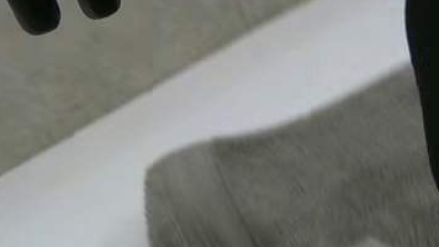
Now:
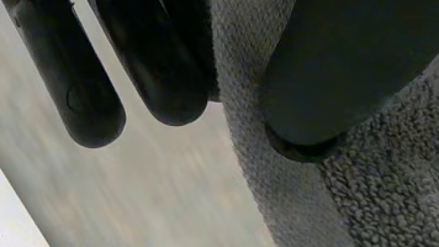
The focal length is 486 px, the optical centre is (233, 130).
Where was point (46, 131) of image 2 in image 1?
out of view
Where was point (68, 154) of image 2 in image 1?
out of view
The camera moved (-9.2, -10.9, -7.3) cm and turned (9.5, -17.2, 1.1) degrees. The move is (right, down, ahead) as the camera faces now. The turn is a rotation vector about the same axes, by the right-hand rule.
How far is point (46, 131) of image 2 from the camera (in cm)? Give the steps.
Match in image 1: out of view, so can't triangulate
Depth ~ 69.2 cm
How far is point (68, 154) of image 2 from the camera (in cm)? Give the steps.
Match in image 1: out of view, so can't triangulate
Depth ~ 69.8 cm
